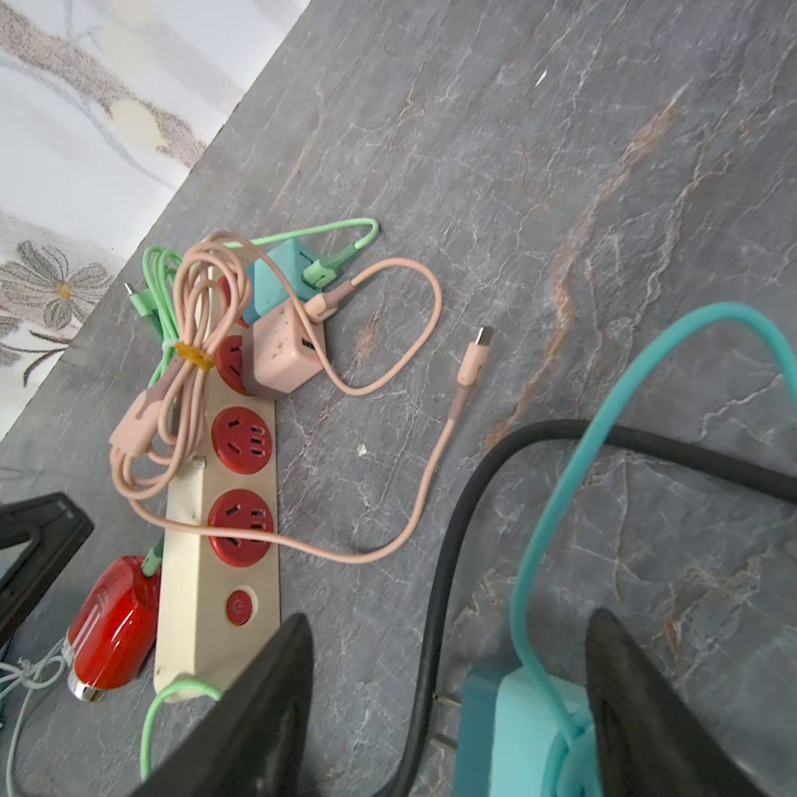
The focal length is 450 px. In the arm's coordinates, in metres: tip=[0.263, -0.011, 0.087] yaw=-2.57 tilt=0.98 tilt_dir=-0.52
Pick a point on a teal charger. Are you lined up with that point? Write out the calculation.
Teal charger: at (519, 730)
Spot straight below the gripper: (570, 615)
Gap right in the picture ≈ -0.010 m
Gap up in the picture ≈ -0.028 m
Picture right, in the arm's axes = (cos(yaw), sin(yaw)) = (cos(-2.57), sin(-2.57)) = (-0.841, -0.541)
Picture up, in the arm's axes = (-sin(yaw), cos(yaw)) = (0.541, -0.841)
Move = gap right · picture right + gap up · picture up = -0.010 · (-0.841, -0.541) + (-0.028) · (0.541, -0.841) = (-0.007, 0.029) m
New position = tip + move = (0.263, -0.011) + (-0.007, 0.029) = (0.256, 0.018) m
Length of the move = √((-0.007)² + 0.029²) = 0.030 m
Lined up (within 0.02 m)? 0.030 ≥ 0.02, so no
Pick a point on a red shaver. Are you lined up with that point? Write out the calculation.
Red shaver: at (114, 624)
Spot straight below the gripper: (570, 615)
Gap right in the picture ≈ -0.264 m
Gap up in the picture ≈ -0.017 m
Picture right, in the arm's axes = (cos(yaw), sin(yaw)) = (cos(-2.57), sin(-2.57)) = (-0.841, -0.541)
Picture up, in the arm's axes = (-sin(yaw), cos(yaw)) = (0.541, -0.841)
Move = gap right · picture right + gap up · picture up = -0.264 · (-0.841, -0.541) + (-0.017) · (0.541, -0.841) = (0.213, 0.157) m
New position = tip + move = (0.263, -0.011) + (0.213, 0.157) = (0.476, 0.146) m
Length of the move = √(0.213² + 0.157²) = 0.265 m
Lined up (within 0.02 m)? 0.265 ≥ 0.02, so no
